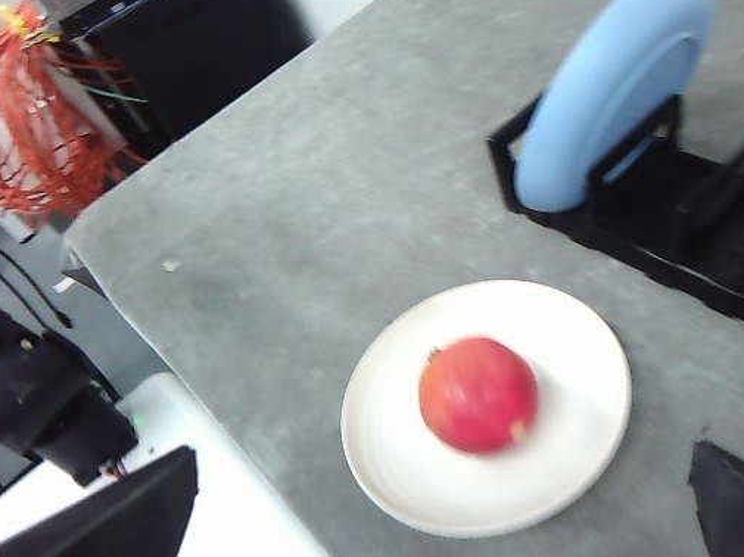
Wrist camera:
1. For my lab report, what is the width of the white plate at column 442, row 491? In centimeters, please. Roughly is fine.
Approximately 20 centimeters.
